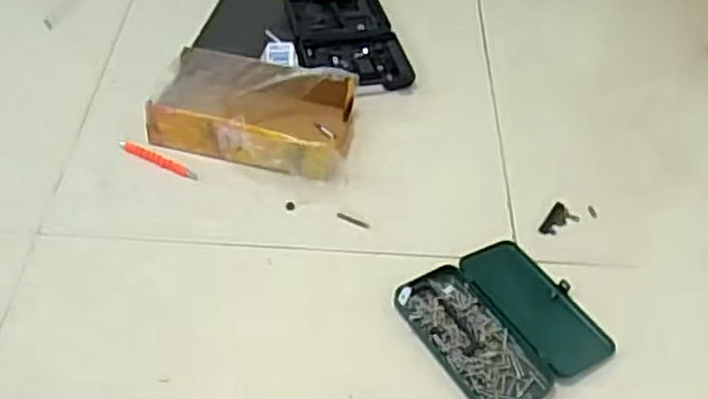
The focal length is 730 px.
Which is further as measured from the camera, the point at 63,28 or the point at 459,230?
the point at 63,28

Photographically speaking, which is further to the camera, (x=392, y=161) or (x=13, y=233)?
(x=392, y=161)

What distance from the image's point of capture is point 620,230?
1259 mm

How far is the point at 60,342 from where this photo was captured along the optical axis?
102.9cm

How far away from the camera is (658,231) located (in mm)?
1261

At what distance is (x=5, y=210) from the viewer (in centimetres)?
121.2

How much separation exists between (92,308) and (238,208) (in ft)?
1.01

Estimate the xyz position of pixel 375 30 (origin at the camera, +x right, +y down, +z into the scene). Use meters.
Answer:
(0.043, -0.353, 1.562)

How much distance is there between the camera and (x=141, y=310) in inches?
42.62

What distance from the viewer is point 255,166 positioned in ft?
4.28

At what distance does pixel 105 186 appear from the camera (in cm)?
126.4

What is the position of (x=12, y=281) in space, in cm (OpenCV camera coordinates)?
(-55.1, 13.1, 114.7)

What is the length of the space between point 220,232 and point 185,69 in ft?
1.12

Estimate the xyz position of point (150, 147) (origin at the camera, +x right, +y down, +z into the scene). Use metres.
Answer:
(-0.374, -0.096, 1.330)

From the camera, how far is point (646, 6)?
70.09 inches

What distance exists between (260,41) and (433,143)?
0.42 m

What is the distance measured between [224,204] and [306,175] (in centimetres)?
15.1

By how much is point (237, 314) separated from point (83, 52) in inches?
28.23

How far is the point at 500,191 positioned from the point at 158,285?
606 millimetres

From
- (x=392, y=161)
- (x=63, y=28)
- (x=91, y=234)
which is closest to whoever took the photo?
(x=91, y=234)

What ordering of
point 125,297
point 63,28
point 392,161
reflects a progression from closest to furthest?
point 125,297 → point 392,161 → point 63,28

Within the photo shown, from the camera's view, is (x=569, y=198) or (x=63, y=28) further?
(x=63, y=28)

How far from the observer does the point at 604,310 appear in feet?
3.70
